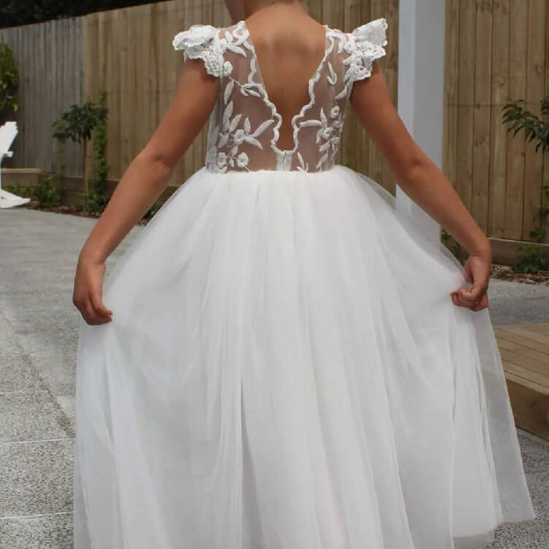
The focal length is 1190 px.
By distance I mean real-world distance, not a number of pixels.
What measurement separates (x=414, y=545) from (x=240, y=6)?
101cm

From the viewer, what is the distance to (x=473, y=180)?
24.4 feet

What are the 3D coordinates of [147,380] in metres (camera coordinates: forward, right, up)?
(2.06, -0.22, -0.18)

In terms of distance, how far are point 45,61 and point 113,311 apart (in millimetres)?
12115

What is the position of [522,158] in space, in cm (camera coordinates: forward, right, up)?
(708, 147, 69)

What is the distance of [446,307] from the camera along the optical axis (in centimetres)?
223

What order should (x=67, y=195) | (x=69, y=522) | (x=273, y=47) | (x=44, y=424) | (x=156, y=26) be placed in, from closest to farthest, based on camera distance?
1. (x=273, y=47)
2. (x=69, y=522)
3. (x=44, y=424)
4. (x=156, y=26)
5. (x=67, y=195)

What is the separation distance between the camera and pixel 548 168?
689 centimetres

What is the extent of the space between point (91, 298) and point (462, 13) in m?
5.86

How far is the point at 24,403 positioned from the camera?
13.1 feet

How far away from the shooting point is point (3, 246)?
350 inches

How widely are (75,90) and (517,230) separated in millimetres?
6945

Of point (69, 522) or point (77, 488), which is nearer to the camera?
point (77, 488)

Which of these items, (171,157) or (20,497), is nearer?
(171,157)

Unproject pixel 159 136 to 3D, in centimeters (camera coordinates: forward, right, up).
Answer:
(207, -20, 24)

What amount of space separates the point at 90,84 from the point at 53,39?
1.32m

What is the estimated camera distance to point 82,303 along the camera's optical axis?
2.08 m

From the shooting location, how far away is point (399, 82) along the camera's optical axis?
4.23 m

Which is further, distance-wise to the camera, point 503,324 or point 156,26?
point 156,26

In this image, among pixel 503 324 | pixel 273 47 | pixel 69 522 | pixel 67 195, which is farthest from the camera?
pixel 67 195

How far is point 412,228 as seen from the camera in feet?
7.40

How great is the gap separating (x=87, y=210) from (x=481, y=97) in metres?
5.65

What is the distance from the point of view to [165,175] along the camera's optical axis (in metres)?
2.11
